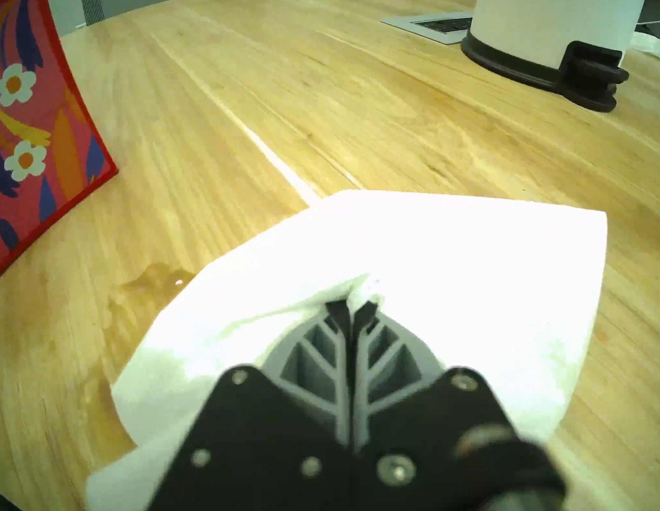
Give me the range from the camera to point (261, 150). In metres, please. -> 0.188 m
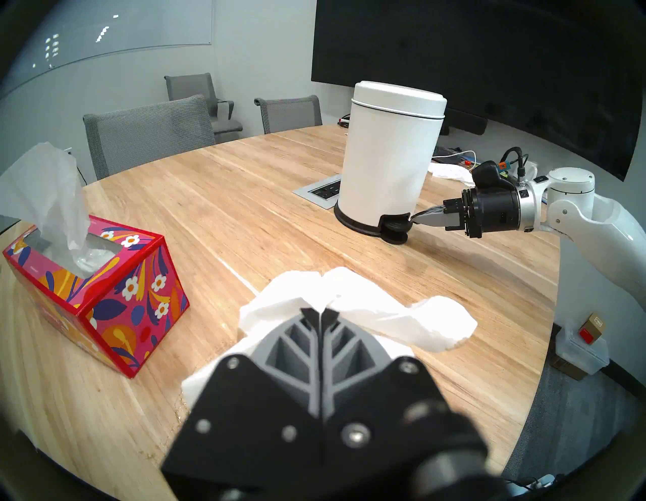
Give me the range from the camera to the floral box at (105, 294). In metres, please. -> 0.193 m
